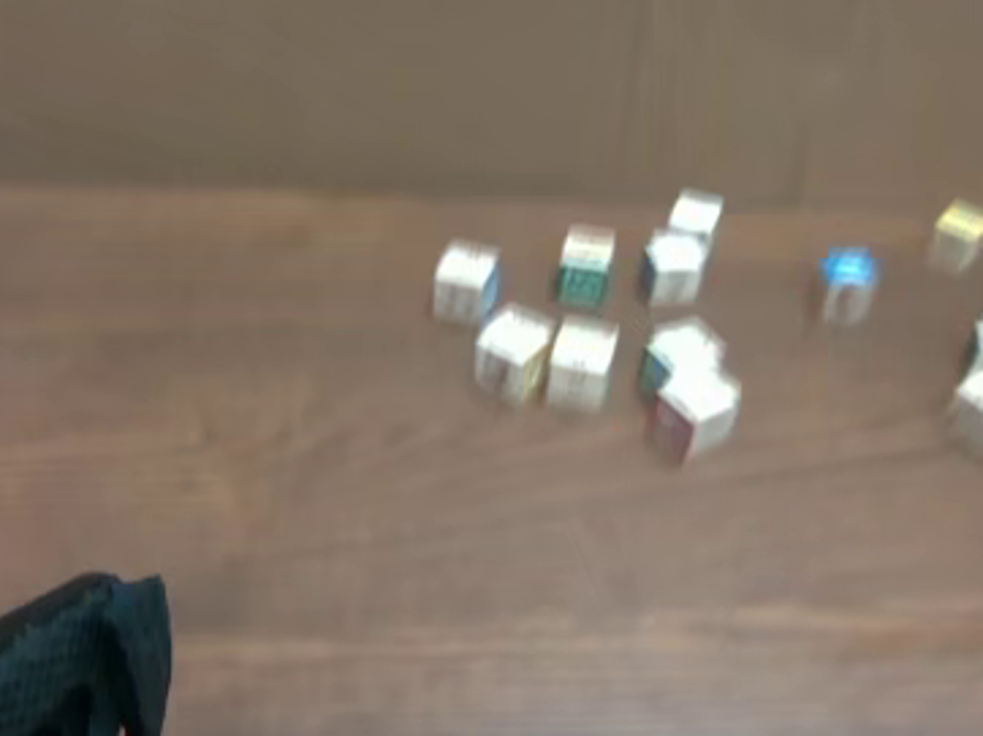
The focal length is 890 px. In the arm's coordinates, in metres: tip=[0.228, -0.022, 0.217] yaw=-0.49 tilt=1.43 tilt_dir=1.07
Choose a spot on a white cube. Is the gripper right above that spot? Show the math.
White cube: at (582, 354)
Where the gripper would land: below the picture
Offset right in the picture ≈ 0.029 m
Offset up in the picture ≈ 0.310 m
Picture right, in the arm's axes = (cos(yaw), sin(yaw)) = (cos(-0.49), sin(-0.49)) = (0.882, -0.471)
Picture up, in the arm's axes = (-sin(yaw), cos(yaw)) = (0.471, 0.882)
Move = offset right × picture right + offset up × picture up = 0.029 × (0.882, -0.471) + 0.310 × (0.471, 0.882) = (0.172, 0.260) m
New position = tip + move = (0.228, -0.022) + (0.172, 0.260) = (0.400, 0.238) m
Distance to move = √(0.172² + 0.260²) = 0.312 m
Lined up (within 0.02 m)? 0.312 ≥ 0.02, so no
